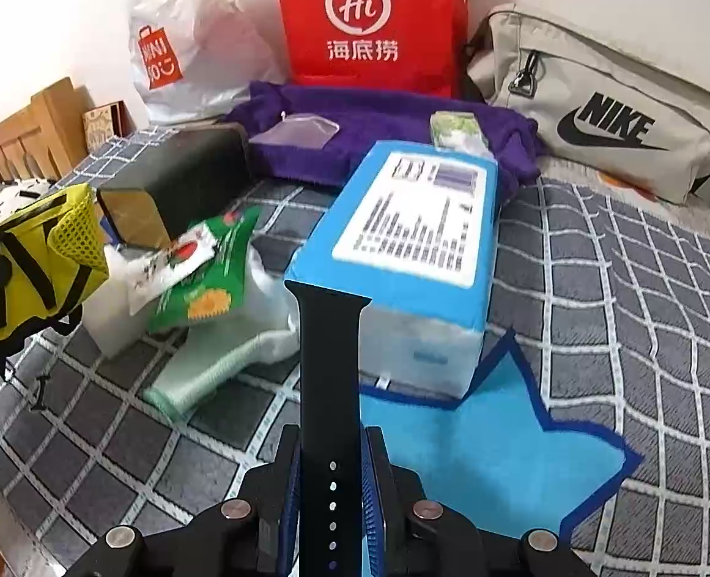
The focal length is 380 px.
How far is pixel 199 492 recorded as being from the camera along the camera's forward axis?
145 millimetres

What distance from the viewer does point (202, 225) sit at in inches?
8.57

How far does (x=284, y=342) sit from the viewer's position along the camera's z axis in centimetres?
17.8

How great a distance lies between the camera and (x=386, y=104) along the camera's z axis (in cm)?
43.9

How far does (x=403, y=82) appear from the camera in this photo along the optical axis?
0.427 meters

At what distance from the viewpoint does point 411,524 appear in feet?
0.227

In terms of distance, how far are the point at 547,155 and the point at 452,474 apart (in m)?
0.390

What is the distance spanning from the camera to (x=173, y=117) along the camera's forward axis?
1.676 feet

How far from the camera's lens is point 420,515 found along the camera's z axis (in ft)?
0.231

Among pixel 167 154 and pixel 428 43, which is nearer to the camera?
pixel 167 154

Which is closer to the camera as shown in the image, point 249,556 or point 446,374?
point 249,556

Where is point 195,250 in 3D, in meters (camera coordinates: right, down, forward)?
(-0.087, -0.023, 0.196)

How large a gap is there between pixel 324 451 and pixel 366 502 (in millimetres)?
20

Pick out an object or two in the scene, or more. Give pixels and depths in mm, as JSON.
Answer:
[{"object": "black watch strap", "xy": [329, 415], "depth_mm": 108}, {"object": "mint cloth", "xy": [202, 372], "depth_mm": 158}, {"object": "blue tissue pack", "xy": [422, 243], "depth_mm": 172}]

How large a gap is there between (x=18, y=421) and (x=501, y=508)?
289 mm

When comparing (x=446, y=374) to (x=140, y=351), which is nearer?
(x=446, y=374)

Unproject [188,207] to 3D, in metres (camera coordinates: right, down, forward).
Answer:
(-0.127, -0.066, 0.268)

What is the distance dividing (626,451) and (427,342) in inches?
4.65
